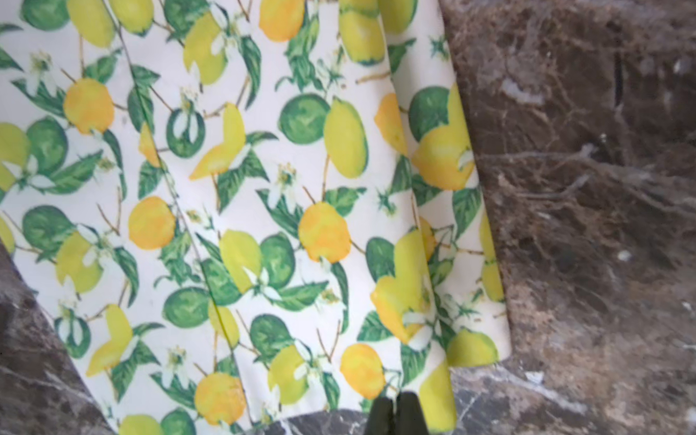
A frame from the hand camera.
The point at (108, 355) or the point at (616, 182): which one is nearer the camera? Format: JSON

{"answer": "point at (616, 182)"}

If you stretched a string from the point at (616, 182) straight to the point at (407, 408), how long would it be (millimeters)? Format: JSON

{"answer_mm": 104}

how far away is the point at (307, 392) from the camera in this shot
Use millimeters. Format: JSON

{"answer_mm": 159}

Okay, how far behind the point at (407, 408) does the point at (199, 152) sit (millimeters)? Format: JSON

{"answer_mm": 69}

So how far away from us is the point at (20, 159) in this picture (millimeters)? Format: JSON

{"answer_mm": 176}

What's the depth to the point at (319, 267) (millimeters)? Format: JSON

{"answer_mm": 144}

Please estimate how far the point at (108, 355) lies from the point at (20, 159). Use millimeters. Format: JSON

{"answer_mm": 90}

